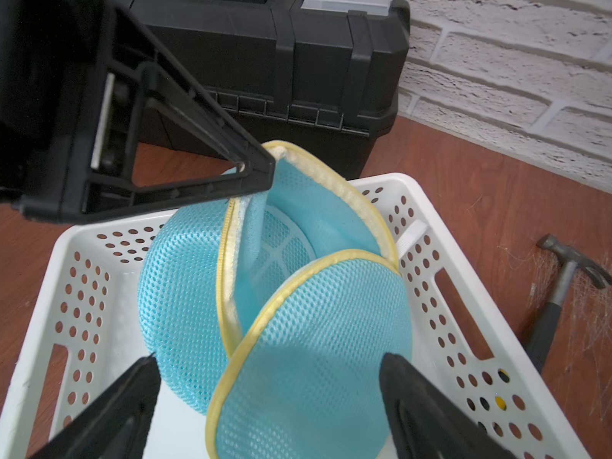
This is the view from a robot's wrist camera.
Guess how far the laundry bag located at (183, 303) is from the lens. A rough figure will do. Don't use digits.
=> fourteen centimetres
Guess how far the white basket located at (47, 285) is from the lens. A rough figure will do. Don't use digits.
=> seventeen centimetres
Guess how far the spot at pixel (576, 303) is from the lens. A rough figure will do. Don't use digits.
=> thirty-one centimetres
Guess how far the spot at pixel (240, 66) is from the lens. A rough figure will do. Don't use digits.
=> twenty-five centimetres
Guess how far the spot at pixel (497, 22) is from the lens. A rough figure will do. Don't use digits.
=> thirty-six centimetres
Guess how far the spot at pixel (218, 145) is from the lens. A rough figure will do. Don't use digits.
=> twelve centimetres
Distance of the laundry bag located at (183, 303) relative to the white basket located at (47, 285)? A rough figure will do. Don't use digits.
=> fourteen centimetres
